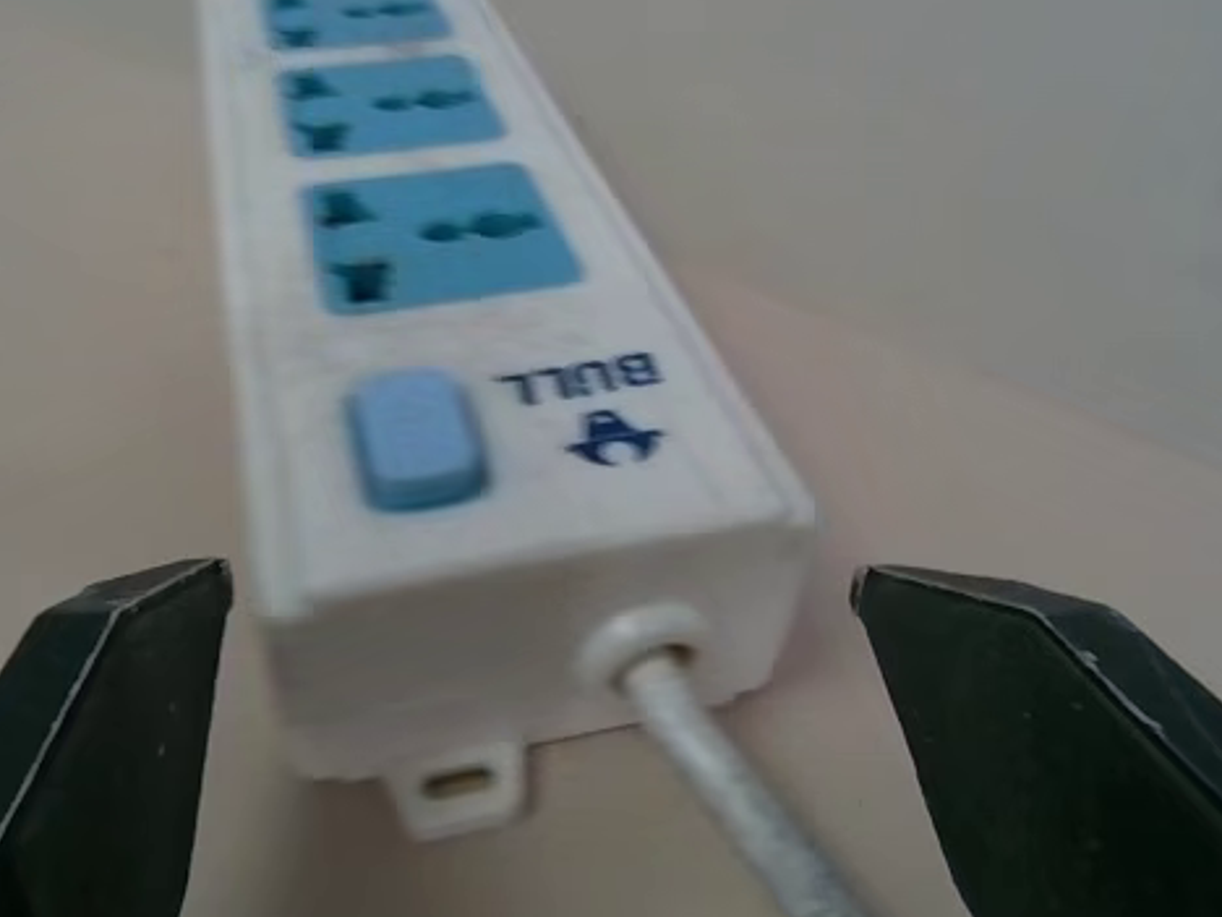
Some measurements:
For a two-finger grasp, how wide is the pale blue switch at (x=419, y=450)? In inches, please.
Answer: 0.5 in
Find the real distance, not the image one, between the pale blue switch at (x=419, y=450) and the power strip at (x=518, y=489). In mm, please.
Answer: 12 mm
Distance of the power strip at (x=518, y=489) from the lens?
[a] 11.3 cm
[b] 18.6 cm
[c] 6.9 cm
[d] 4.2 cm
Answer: a
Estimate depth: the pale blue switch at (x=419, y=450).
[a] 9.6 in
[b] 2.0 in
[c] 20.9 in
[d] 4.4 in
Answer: d
